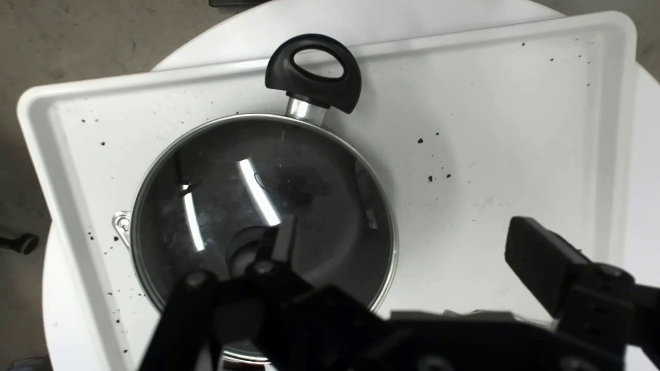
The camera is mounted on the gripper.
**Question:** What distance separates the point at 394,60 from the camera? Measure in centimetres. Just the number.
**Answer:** 39.9

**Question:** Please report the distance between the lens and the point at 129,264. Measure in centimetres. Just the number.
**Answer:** 47.7

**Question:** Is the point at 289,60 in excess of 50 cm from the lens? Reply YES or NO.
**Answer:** NO

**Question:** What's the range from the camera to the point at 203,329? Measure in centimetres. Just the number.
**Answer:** 8.9

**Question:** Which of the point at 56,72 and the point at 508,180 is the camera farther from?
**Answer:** point at 56,72

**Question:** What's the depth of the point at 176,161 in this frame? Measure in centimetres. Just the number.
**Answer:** 36.2

